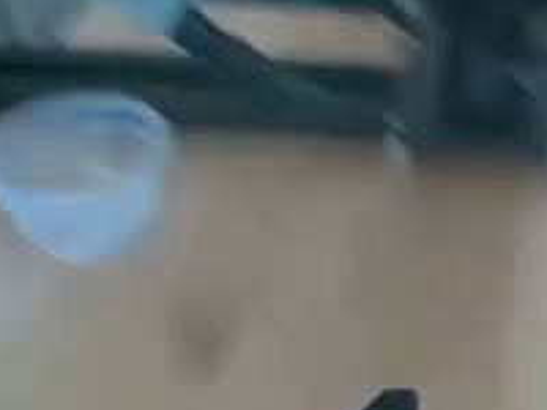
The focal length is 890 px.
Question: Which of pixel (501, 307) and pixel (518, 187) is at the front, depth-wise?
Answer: Pixel (501, 307)

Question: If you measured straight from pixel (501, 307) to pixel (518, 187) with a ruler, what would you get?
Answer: About 11.6 cm

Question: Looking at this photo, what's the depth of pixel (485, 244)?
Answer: About 51.3 cm

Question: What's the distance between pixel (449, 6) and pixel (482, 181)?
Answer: About 11.0 cm

